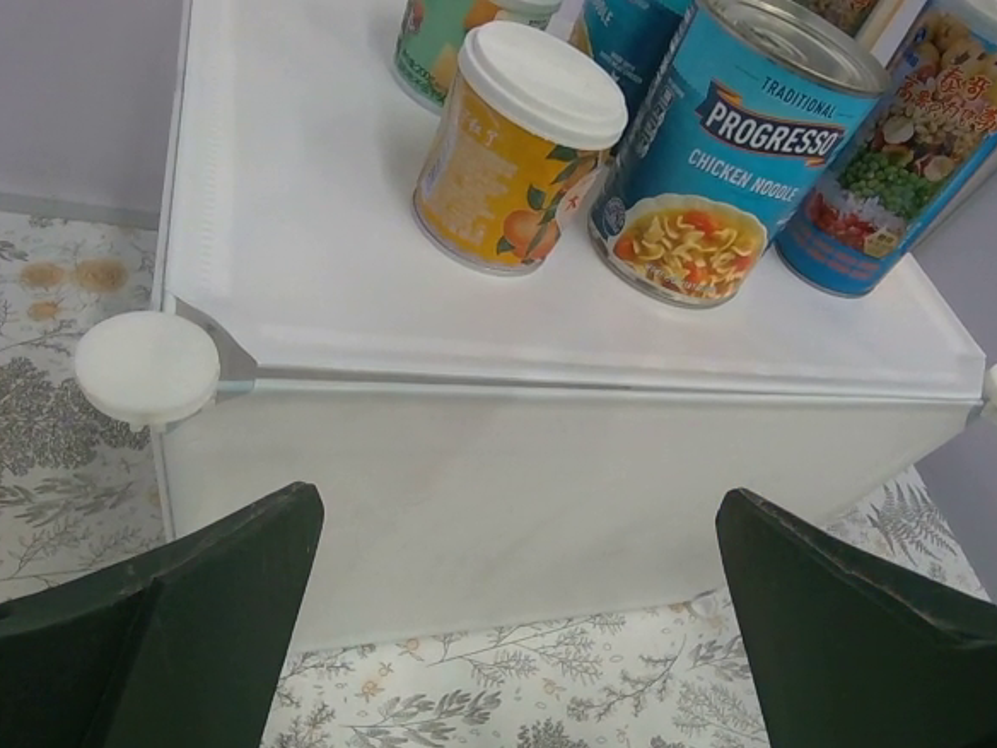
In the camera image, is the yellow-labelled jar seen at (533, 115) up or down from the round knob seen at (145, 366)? up
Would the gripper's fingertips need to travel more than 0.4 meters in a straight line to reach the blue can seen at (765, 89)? nope
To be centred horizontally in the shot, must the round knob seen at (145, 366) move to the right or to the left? right
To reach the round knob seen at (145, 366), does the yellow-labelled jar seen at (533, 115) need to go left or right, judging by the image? left
